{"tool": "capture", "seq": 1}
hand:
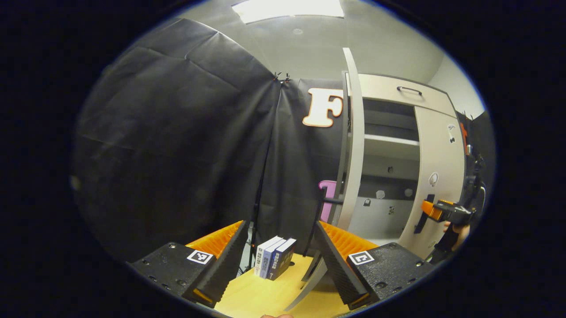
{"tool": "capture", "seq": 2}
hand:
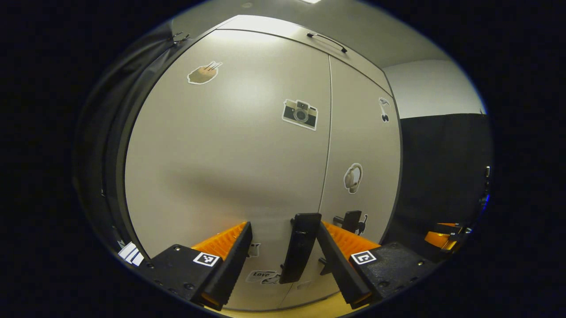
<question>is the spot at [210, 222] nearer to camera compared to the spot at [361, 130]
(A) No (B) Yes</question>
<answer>B</answer>
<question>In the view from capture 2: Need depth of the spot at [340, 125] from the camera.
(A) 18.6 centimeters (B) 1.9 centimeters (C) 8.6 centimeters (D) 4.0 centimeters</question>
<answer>A</answer>
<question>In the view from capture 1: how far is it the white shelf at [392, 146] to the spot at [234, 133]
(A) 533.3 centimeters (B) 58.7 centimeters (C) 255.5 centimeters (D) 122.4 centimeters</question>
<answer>B</answer>
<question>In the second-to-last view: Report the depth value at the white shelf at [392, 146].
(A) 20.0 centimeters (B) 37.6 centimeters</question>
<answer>B</answer>
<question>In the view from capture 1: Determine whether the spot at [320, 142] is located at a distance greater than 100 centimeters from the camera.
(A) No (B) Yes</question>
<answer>A</answer>
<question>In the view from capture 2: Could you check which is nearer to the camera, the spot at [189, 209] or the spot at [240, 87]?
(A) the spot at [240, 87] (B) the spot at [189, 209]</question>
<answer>B</answer>
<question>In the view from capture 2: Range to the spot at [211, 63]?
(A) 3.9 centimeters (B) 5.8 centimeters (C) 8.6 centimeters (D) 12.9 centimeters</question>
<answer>D</answer>
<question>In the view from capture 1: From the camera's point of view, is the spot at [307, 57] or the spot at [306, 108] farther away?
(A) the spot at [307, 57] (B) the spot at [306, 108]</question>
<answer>A</answer>
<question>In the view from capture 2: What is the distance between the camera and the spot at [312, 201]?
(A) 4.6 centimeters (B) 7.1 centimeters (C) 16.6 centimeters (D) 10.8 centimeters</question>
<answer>C</answer>
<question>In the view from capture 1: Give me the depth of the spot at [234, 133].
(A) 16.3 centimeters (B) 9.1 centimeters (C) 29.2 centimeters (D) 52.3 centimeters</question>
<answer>D</answer>
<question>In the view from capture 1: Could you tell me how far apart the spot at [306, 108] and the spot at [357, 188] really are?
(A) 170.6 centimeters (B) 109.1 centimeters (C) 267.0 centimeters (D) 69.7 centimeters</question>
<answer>D</answer>
